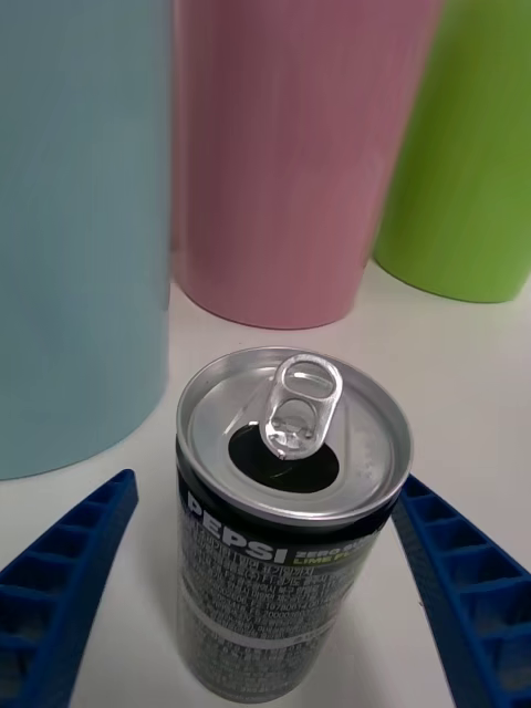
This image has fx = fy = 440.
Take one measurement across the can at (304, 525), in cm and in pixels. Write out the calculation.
Actual span ≈ 4.6 cm
Edges: (179, 525), (383, 525)
Apparent span = 383 - 179 = 204 px
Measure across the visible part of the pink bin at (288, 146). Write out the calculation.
Actual span ≈ 13.7 cm
Edges: (177, 164), (393, 164)
Apparent span = 393 - 177 = 216 px
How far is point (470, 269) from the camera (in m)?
0.376
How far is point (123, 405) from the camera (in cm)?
20.8
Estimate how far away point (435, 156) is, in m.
0.349
